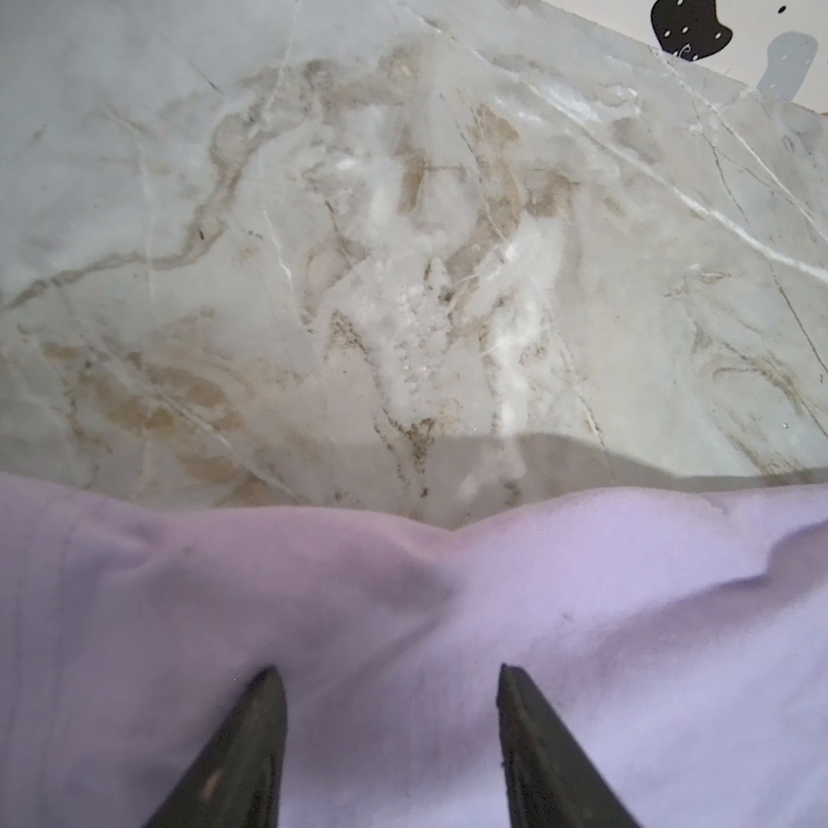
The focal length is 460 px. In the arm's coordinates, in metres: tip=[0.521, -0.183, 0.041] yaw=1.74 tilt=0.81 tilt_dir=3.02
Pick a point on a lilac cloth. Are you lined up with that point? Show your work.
Lilac cloth: pixel (791, 653)
Spot straight below the gripper: (370, 689)
Gap right in the picture ≈ 0.134 m
Gap up in the picture ≈ 0.001 m
Picture right, in the arm's axes = (cos(yaw), sin(yaw)) = (cos(1.74), sin(1.74)) = (-0.168, 0.986)
Picture up, in the arm's axes = (-sin(yaw), cos(yaw)) = (-0.986, -0.168)
Move = gap right · picture right + gap up · picture up = 0.134 · (-0.168, 0.986) + 0.001 · (-0.986, -0.168) = (-0.023, 0.132) m
Target = tip + move = (0.521, -0.183) + (-0.023, 0.132) = (0.498, -0.051) m
Length of the move = √((-0.023)² + 0.132²) = 0.134 m
Lined up (within 0.02 m)? 0.134 ≥ 0.02, so no
